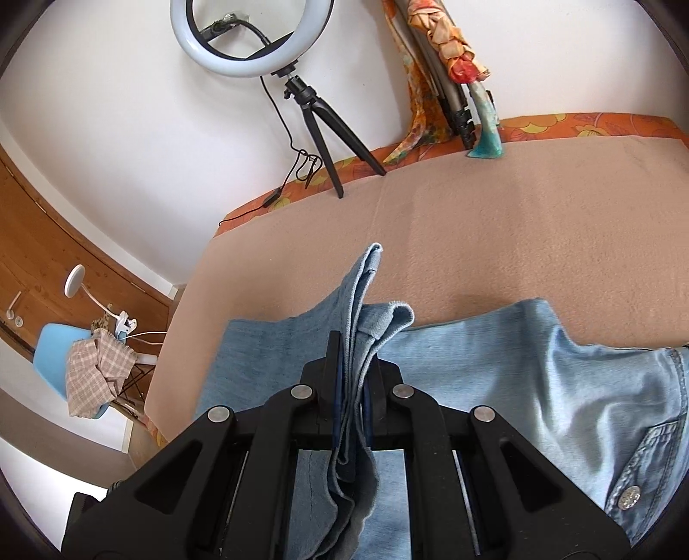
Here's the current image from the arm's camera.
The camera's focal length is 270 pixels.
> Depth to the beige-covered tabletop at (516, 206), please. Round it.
The depth is 24 centimetres.
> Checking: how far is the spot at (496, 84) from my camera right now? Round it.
I'd estimate 28 centimetres.
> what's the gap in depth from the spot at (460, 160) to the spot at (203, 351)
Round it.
The spot at (203, 351) sits 9 centimetres further back.
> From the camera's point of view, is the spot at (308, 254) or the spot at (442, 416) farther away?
Looks like the spot at (308, 254).
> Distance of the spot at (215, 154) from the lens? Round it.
The camera is 54 centimetres from the spot at (215, 154).
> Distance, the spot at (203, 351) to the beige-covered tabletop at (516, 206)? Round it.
That's roughly 52 centimetres.
